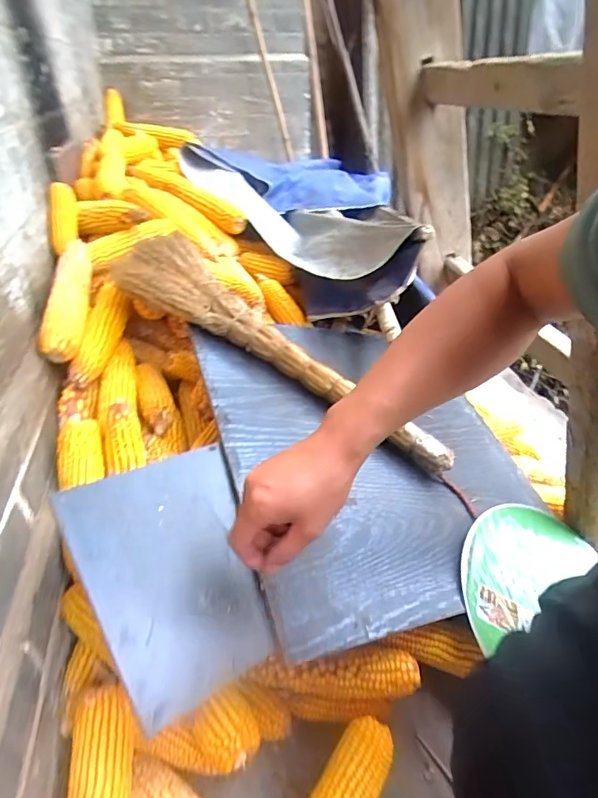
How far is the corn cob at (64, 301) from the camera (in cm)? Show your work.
Edge pixels: (82, 242), (53, 362)
Physical size ≈ 18.9 cm
Size in the image = √((82 − 53)² + (362 − 242)²) = 123 px
Focal length ≈ 470 px
Depth = focal length × physical size ÷ size in the image = 470 × 18.9 ÷ 123 = 72.2 cm
